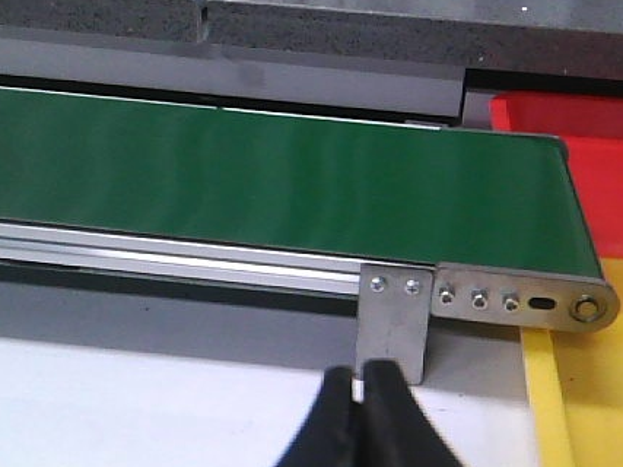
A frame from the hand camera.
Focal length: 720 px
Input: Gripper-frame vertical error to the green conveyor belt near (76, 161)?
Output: 3.4 cm down
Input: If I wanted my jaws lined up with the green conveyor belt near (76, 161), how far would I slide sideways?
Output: 15.6 cm to the left
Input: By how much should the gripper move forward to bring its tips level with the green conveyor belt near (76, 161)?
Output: 27.9 cm
